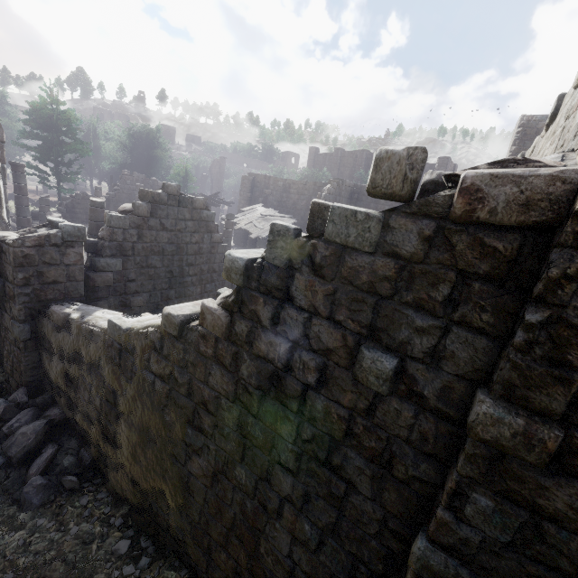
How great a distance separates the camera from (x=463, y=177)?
2162 millimetres

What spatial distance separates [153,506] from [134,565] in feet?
2.99

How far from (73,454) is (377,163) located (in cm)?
813

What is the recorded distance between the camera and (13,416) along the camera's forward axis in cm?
667

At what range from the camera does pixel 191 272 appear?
1095cm

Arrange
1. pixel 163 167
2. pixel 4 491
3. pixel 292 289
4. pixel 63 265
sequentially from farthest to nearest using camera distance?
pixel 163 167 > pixel 63 265 > pixel 4 491 > pixel 292 289

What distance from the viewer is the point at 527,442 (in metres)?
1.93

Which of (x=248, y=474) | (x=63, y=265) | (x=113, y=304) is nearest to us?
(x=248, y=474)

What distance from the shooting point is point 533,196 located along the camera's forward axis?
76.0 inches

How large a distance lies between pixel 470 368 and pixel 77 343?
6895mm

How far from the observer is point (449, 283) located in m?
2.34

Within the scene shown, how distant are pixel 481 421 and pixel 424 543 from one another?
1290 mm

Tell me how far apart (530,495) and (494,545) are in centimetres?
54

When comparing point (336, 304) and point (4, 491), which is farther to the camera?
point (4, 491)

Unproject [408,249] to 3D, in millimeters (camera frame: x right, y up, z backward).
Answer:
(1025, 336, -2475)

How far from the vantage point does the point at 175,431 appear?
4645mm

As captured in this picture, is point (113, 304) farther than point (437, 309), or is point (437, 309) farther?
point (113, 304)

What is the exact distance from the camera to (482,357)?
2.29 meters

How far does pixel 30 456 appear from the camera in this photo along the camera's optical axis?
6008 mm

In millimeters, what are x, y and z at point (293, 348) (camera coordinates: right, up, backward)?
(56, -670, -3271)

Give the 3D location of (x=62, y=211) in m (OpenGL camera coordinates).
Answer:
(-18.27, 6.24, -23.34)

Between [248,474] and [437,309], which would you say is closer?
[437,309]

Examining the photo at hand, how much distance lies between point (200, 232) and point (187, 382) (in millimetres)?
7490
